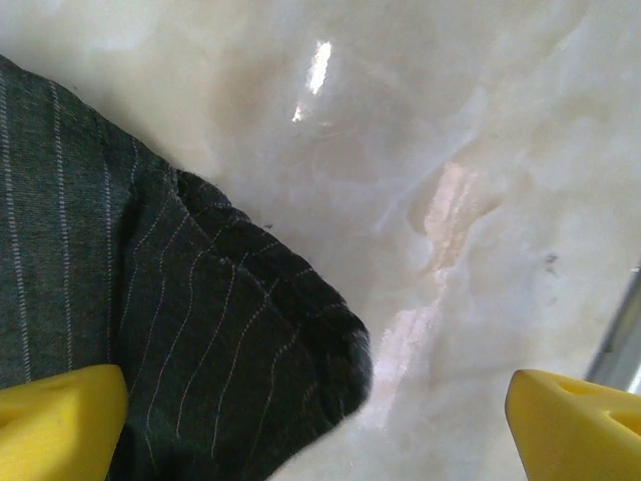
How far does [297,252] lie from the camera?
13.7cm

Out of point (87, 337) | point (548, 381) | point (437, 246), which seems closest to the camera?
point (548, 381)

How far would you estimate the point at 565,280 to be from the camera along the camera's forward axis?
0.470 ft

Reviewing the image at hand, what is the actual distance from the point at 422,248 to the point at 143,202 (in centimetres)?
9.3

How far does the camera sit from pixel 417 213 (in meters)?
0.136

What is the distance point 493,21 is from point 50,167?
0.452 ft

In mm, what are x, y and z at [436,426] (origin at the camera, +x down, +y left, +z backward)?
(72, -48, -155)

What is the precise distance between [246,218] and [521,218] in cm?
9.5

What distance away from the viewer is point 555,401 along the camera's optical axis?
7.7 centimetres

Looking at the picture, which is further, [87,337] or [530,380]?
[87,337]

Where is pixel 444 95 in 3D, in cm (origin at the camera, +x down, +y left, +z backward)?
(-4.8, -4.3, -12.8)

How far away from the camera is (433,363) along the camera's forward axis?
149 mm

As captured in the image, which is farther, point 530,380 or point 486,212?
point 486,212

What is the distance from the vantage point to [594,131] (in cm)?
13.2

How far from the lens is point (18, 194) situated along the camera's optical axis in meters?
0.100

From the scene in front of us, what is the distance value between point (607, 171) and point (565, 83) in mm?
34

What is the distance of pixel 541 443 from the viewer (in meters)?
0.081

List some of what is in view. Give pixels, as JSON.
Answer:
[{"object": "shirt", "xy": [170, 331]}]
